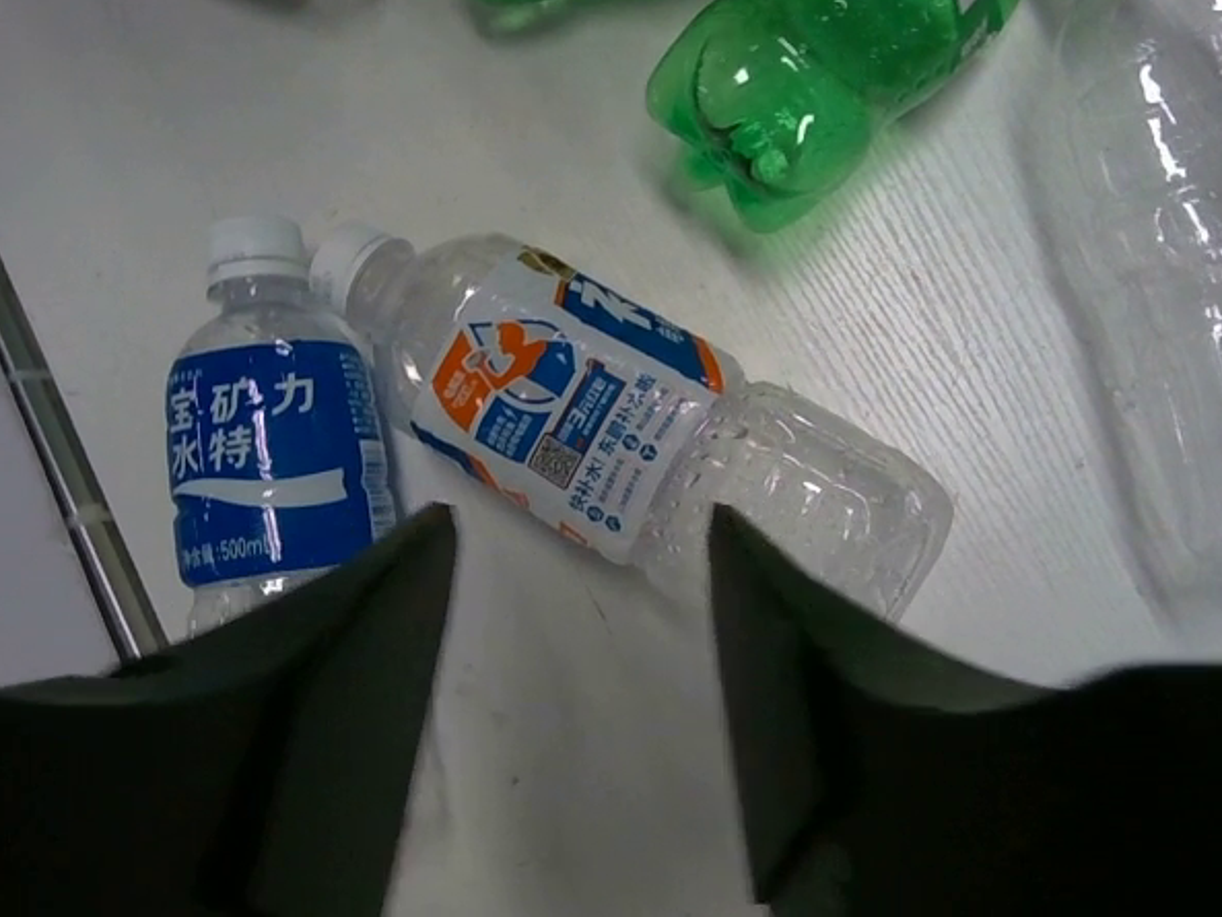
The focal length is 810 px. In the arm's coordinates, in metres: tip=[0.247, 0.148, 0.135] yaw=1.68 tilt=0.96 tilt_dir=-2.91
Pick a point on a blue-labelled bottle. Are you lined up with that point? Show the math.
Blue-labelled bottle: at (275, 444)
Spot straight below the gripper: (628, 513)
Offset right in the image ≈ -0.103 m
Offset up in the image ≈ 0.017 m
Image right, in the arm's axes = (cos(yaw), sin(yaw)) = (cos(1.68), sin(1.68)) = (-0.109, 0.994)
Image up, in the arm's axes = (-sin(yaw), cos(yaw)) = (-0.994, -0.109)
Move = offset right × image right + offset up × image up = -0.103 × (-0.109, 0.994) + 0.017 × (-0.994, -0.109) = (-0.006, -0.104) m
Goal = tip + move = (0.247, 0.148) + (-0.006, -0.104) = (0.241, 0.044) m
Length of the move = √((-0.006)² + (-0.104)²) = 0.104 m
Lined up (within 0.02 m)? 0.104 ≥ 0.02, so no
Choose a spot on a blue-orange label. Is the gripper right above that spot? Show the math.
Blue-orange label: at (594, 433)
Spot straight below the gripper: (628, 513)
Offset right in the image ≈ -0.009 m
Offset up in the image ≈ 0.020 m
Image right, in the arm's axes = (cos(yaw), sin(yaw)) = (cos(1.68), sin(1.68)) = (-0.109, 0.994)
Image up, in the arm's axes = (-sin(yaw), cos(yaw)) = (-0.994, -0.109)
Move = offset right × image right + offset up × image up = -0.009 × (-0.109, 0.994) + 0.020 × (-0.994, -0.109) = (-0.019, -0.011) m
Goal = tip + move = (0.247, 0.148) + (-0.019, -0.011) = (0.228, 0.137) m
Length of the move = √((-0.019)² + (-0.011)²) = 0.022 m
Lined up (within 0.02 m)? 0.022 ≥ 0.02, so no
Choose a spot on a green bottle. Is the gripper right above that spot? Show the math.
Green bottle: at (841, 52)
Spot straight below the gripper: (628, 513)
Offset right in the image ≈ 0.055 m
Offset up in the image ≈ 0.119 m
Image right, in the arm's axes = (cos(yaw), sin(yaw)) = (cos(1.68), sin(1.68)) = (-0.109, 0.994)
Image up, in the arm's axes = (-sin(yaw), cos(yaw)) = (-0.994, -0.109)
Move = offset right × image right + offset up × image up = 0.055 × (-0.109, 0.994) + 0.119 × (-0.994, -0.109) = (-0.124, 0.042) m
Goal = tip + move = (0.247, 0.148) + (-0.124, 0.042) = (0.123, 0.190) m
Length of the move = √((-0.124)² + 0.042²) = 0.131 m
Lined up (within 0.02 m)? 0.131 ≥ 0.02, so no
